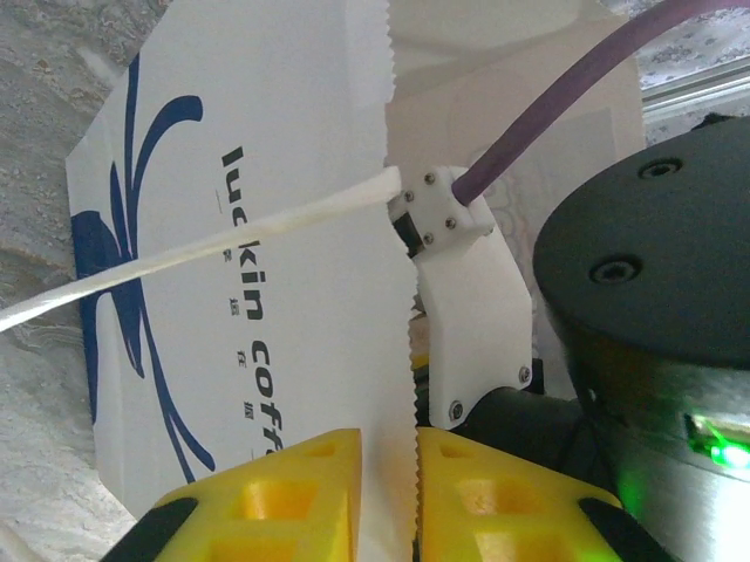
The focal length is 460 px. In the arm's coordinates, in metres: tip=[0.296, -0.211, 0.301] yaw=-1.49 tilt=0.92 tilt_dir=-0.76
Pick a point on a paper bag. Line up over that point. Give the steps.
Paper bag: at (227, 357)
Where the gripper would land: (255, 418)
Gap right in the picture ≈ -0.006 m
Gap up in the picture ≈ 0.018 m
Picture right, in the arm's axes = (cos(yaw), sin(yaw)) = (cos(-1.49), sin(-1.49)) = (0.081, -0.997)
Picture up, in the arm's axes = (-sin(yaw), cos(yaw)) = (0.997, 0.081)
Move = gap right × picture right + gap up × picture up = -0.006 × (0.081, -0.997) + 0.018 × (0.997, 0.081) = (0.017, 0.007) m
Target = tip + move = (0.296, -0.211) + (0.017, 0.007) = (0.313, -0.204) m
Distance to move = √(0.017² + 0.007²) = 0.018 m
Lined up already (within 0.02 m)? 0.018 < 0.02, so yes
